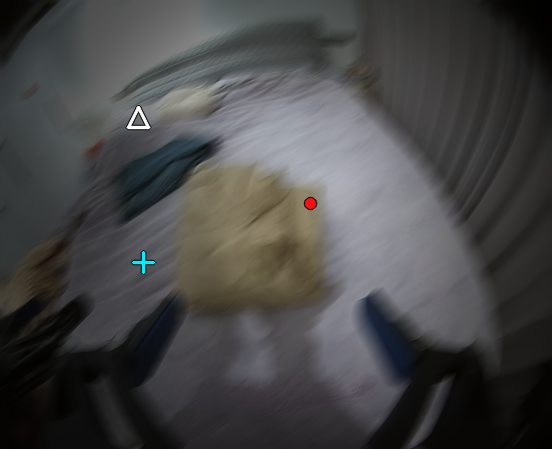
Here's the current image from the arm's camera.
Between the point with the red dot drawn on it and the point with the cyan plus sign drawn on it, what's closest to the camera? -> point with the red dot drawn on it
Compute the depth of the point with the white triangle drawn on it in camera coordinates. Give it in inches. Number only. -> 36.4
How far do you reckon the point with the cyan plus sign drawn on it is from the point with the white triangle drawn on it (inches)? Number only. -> 38.1
